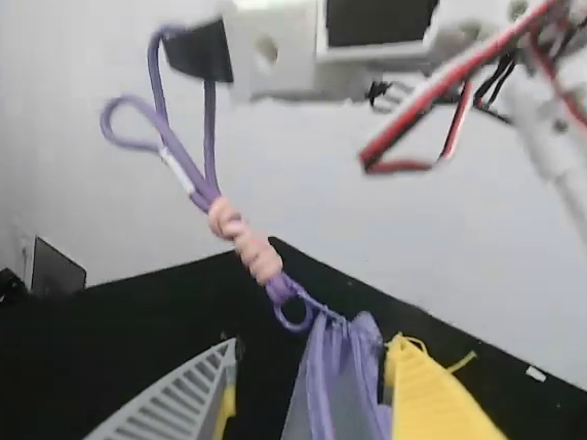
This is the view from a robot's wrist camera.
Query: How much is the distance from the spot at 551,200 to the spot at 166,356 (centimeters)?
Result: 45.6 cm
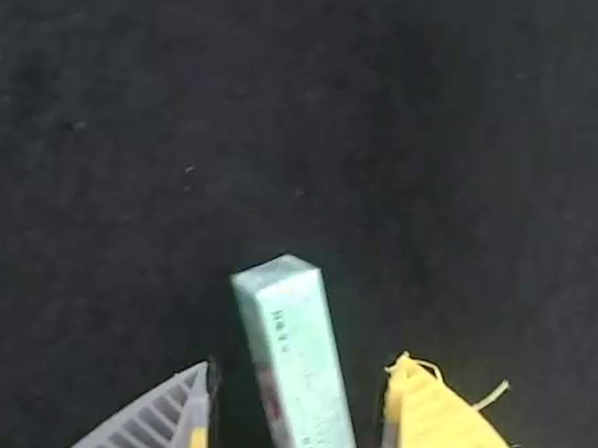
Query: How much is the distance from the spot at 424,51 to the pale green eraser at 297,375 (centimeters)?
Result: 9.5 cm
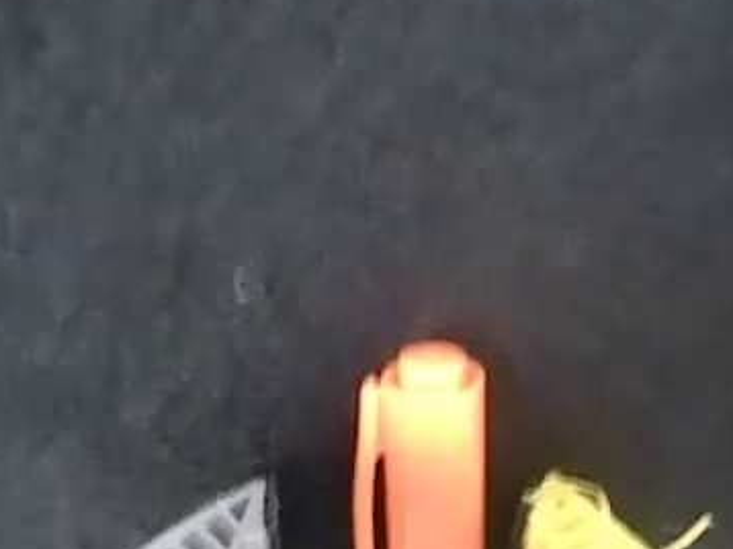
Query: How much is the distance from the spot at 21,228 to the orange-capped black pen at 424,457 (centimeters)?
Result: 5.9 cm
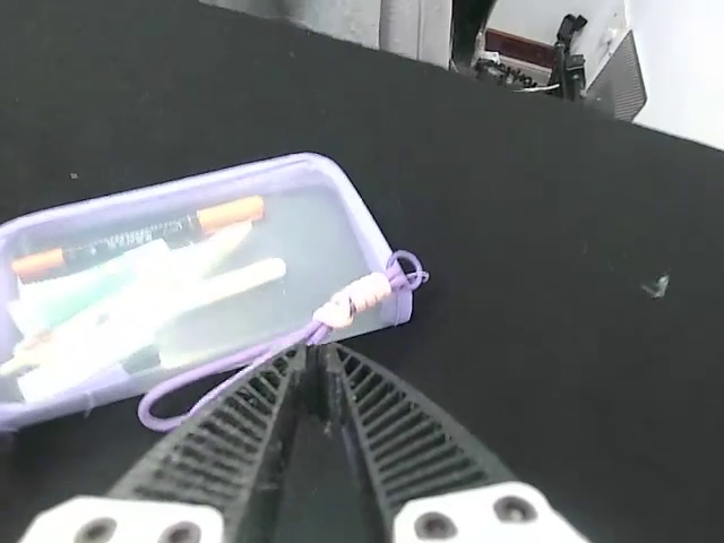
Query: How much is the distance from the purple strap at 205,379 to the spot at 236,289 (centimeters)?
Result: 5.5 cm
